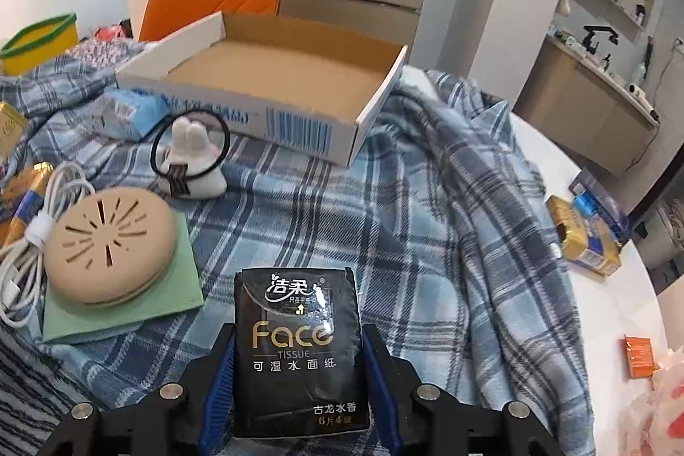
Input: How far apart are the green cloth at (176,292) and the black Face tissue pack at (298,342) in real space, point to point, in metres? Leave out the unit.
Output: 0.077
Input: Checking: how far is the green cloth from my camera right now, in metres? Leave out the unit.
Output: 0.148
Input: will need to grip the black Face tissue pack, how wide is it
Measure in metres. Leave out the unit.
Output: 0.043
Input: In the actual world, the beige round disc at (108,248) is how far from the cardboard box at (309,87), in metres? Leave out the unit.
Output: 0.232
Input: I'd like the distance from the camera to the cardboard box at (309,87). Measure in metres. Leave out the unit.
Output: 0.274
